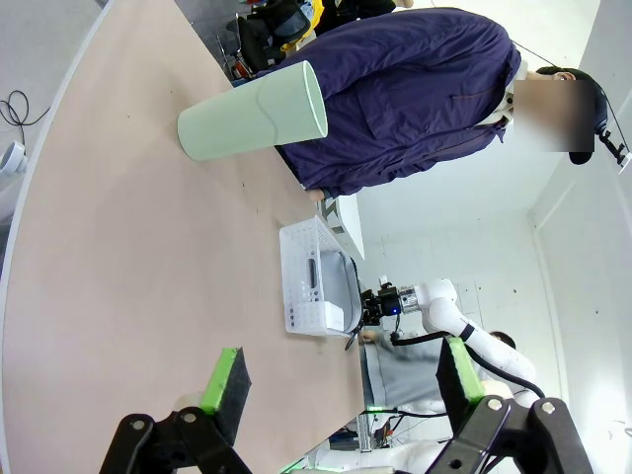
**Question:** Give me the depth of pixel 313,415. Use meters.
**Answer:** 0.659

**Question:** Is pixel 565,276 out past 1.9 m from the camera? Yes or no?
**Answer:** Yes.

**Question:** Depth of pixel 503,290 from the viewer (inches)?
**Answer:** 125.6

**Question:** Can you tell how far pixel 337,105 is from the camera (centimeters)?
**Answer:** 76.3

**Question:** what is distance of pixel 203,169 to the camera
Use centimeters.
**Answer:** 42.7

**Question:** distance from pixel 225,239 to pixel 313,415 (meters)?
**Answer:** 0.418

